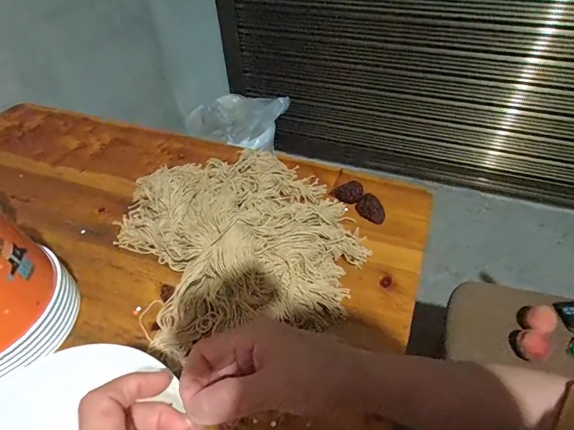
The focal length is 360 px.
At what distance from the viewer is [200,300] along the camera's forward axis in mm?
410

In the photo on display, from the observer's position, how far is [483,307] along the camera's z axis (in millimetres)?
736

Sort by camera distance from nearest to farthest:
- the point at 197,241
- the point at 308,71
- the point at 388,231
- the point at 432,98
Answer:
the point at 197,241
the point at 388,231
the point at 432,98
the point at 308,71

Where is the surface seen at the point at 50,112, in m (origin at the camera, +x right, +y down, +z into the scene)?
(-0.478, -0.208, 0.739)

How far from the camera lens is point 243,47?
1.495 m

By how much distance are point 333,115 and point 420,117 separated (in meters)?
0.382

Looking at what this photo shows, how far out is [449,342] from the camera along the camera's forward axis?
76.4 centimetres

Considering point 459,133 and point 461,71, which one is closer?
point 461,71

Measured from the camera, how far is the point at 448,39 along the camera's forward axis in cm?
112.7

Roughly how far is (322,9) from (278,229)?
45.33 inches

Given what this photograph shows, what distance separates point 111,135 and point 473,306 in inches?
30.72

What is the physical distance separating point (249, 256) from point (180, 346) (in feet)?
0.387

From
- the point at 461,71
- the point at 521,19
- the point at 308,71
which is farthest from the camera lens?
the point at 308,71

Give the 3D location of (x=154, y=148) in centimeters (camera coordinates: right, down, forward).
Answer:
(-23.4, -11.8, 64.4)

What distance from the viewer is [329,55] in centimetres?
139.9

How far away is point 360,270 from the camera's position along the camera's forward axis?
45.1 centimetres

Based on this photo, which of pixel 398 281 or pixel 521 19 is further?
pixel 521 19

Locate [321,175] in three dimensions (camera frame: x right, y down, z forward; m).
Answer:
(0.057, -0.063, 0.593)

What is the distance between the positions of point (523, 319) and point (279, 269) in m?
0.554

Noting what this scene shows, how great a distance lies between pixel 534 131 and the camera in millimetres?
1165

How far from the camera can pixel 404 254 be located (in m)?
0.461

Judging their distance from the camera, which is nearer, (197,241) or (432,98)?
(197,241)

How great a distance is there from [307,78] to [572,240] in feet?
3.742
